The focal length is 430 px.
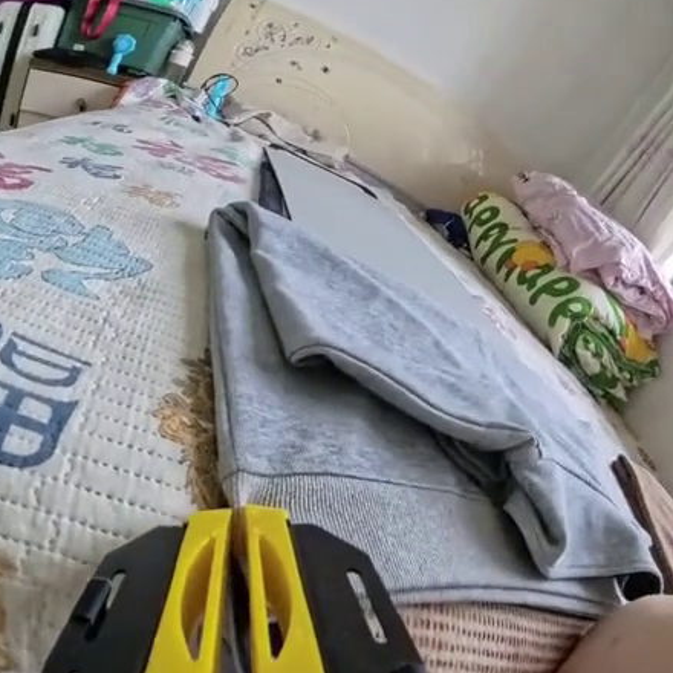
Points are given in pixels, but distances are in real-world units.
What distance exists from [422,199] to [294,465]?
3263 millimetres

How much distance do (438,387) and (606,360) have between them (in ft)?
6.84

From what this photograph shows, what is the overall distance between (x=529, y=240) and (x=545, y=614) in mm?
2377

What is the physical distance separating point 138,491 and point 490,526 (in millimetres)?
301

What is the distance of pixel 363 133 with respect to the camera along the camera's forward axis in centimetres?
303.8

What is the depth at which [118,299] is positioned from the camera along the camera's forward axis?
38.6 cm

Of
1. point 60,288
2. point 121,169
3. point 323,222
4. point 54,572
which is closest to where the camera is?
point 54,572

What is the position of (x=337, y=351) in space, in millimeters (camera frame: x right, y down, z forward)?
(1, 12, 370)

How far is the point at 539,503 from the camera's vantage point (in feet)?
1.16

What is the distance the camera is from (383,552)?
0.26 metres

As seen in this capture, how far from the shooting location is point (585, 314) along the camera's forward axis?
194.3cm

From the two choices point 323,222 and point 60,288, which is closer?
point 60,288

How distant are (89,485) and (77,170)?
2.110 feet

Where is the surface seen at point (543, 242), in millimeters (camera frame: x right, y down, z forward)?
(1148, -589, 2374)

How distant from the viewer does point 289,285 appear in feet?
1.61

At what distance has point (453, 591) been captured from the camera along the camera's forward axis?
0.880 feet

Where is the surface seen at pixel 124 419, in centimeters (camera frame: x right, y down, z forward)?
(-13.7, 4.8, 25.5)

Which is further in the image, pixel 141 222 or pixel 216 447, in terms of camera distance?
pixel 141 222

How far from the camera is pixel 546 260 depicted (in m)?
2.21

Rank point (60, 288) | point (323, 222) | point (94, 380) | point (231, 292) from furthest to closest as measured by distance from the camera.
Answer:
point (323, 222) > point (231, 292) > point (60, 288) > point (94, 380)

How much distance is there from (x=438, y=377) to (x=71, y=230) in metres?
0.45

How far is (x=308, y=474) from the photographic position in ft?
0.91

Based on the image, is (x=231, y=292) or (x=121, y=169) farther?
(x=121, y=169)
